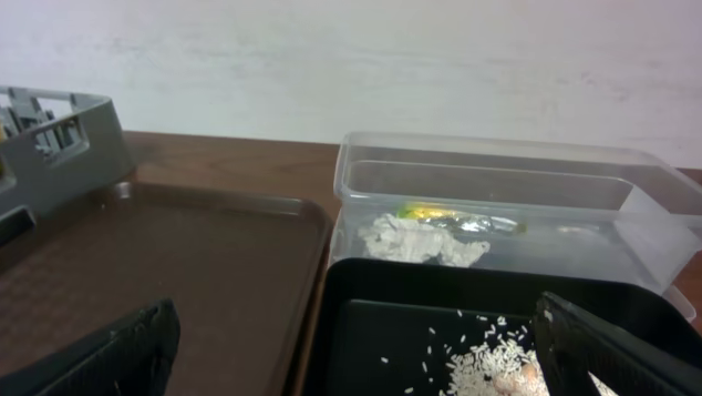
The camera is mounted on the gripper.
Camera distance of the spot at (159,102)? (Unit: centimetres) -> 60.6 cm
Camera distance of the spot at (117,176)? (Unit: centimetres) -> 48.3 cm
Camera distance of the spot at (91,181)? (Unit: centimetres) -> 44.2 cm
Camera distance of the spot at (167,72)? (Unit: centimetres) -> 57.8 cm
Camera distance of the spot at (670,156)? (Unit: centimetres) -> 58.9 cm
